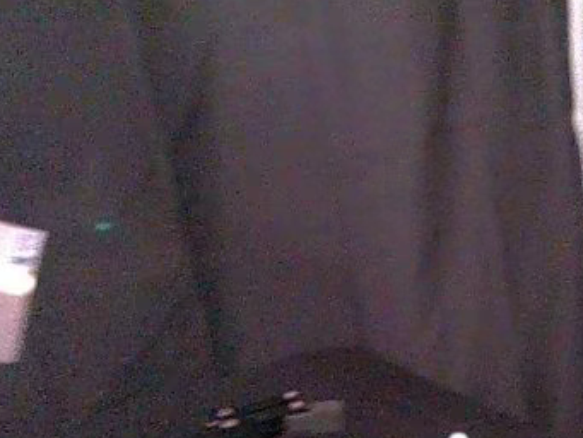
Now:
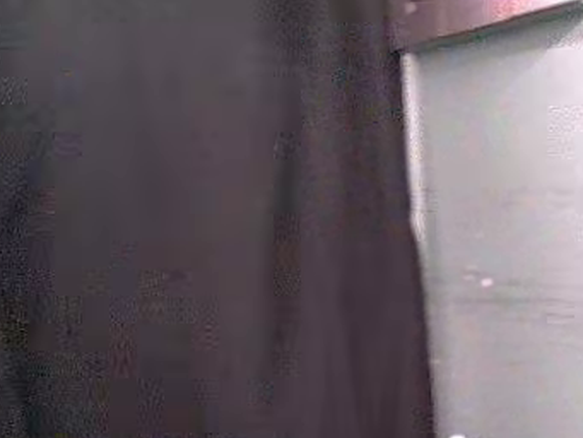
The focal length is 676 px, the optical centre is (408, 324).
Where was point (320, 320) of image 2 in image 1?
[474, 224]
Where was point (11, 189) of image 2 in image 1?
[183, 102]
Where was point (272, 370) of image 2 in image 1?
[427, 274]
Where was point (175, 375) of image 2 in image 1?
[335, 278]
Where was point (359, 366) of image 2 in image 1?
[513, 271]
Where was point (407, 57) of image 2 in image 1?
out of view
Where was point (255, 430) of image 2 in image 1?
[410, 332]
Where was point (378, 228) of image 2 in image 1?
[536, 127]
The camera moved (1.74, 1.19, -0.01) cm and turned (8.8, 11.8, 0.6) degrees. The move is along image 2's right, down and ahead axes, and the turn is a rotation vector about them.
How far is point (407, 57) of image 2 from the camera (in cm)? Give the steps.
In image 1: out of view, so can't triangulate
Depth by eye ~ 85.5 cm
